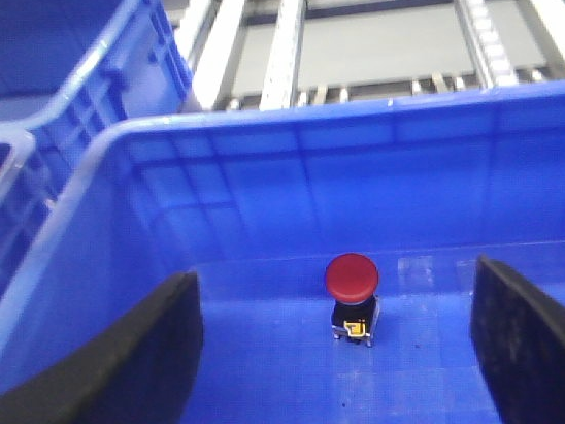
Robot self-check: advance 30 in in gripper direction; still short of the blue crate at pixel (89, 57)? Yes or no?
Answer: no
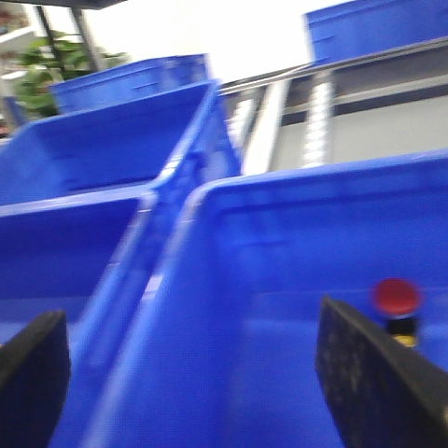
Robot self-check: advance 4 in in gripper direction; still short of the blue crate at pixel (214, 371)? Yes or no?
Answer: yes
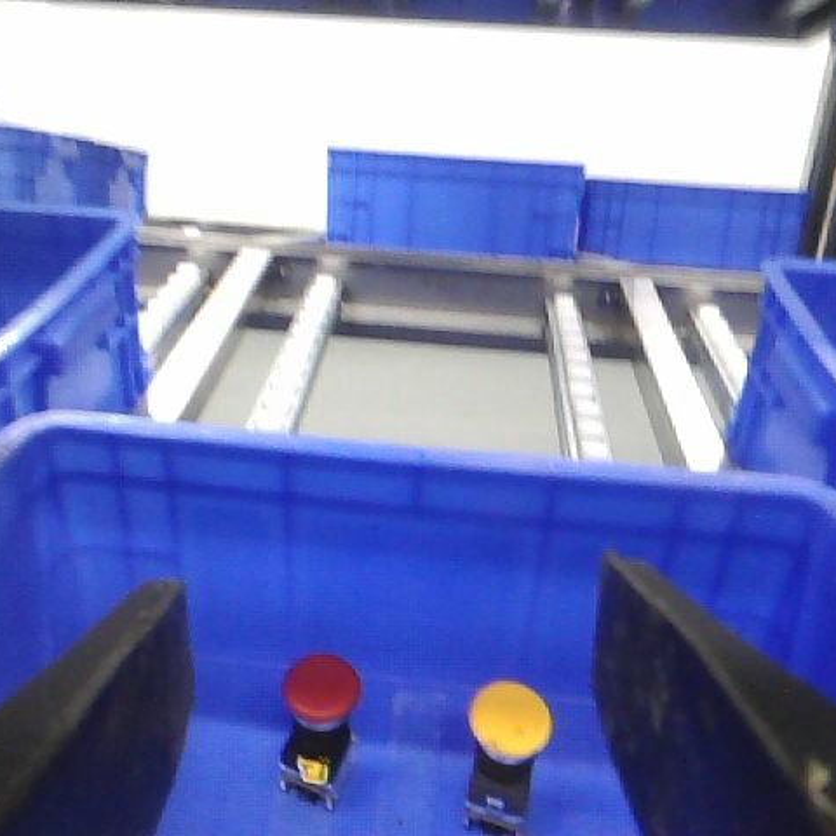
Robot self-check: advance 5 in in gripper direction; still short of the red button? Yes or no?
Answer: yes
